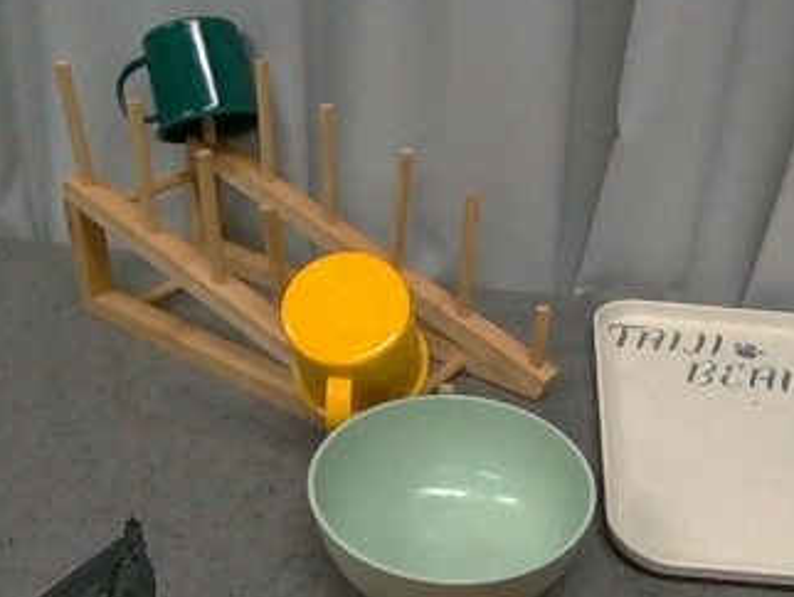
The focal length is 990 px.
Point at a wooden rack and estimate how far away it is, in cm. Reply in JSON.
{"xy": [272, 242], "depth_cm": 55.6}
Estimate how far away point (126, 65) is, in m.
0.70
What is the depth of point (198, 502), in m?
0.54
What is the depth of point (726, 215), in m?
0.72
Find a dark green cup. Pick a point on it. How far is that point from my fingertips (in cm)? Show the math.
Where the fingertips would meet: at (565, 573), depth ≈ 10.2 cm
Dark green cup: at (198, 70), depth ≈ 66.7 cm
Ahead = object depth - fingertip depth = 66.7 - 10.2 = 56.5 cm
Right of the fingertips ≈ -19.2 cm
Down from the fingertips ≈ -23.9 cm
Distance = √(ahead² + right² + down²) = √(56.5² + (-19.2)² + (-23.9)²) = 64.3 cm
